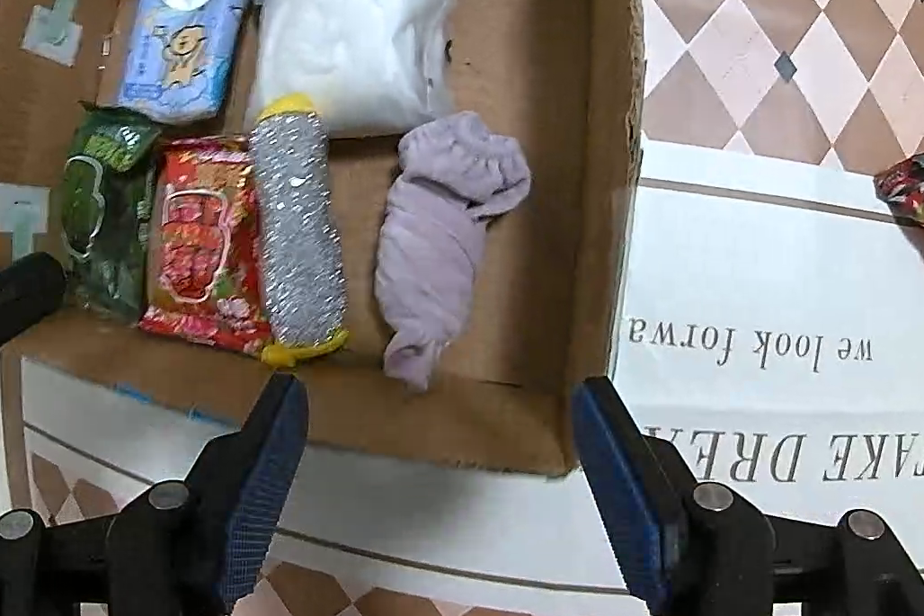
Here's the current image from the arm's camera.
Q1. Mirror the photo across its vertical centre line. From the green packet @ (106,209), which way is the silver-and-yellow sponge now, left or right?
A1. left

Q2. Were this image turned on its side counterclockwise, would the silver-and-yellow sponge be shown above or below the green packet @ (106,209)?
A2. above

